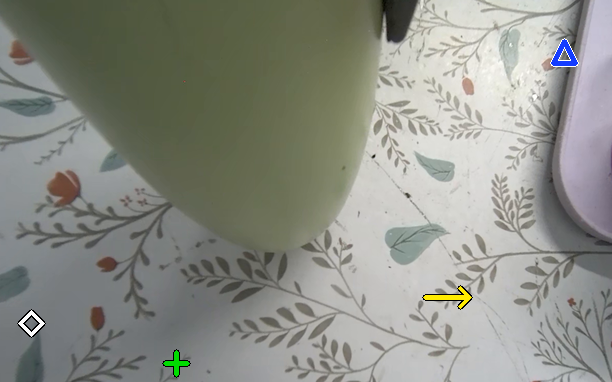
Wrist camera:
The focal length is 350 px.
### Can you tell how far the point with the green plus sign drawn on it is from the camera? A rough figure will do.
7 inches

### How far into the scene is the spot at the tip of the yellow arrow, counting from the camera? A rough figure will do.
6 inches

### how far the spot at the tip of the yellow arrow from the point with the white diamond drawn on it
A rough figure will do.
8 inches

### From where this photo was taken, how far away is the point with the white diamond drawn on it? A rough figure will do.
7 inches

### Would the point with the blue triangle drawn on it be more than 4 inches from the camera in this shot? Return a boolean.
true

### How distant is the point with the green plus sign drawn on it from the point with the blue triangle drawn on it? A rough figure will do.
10 inches

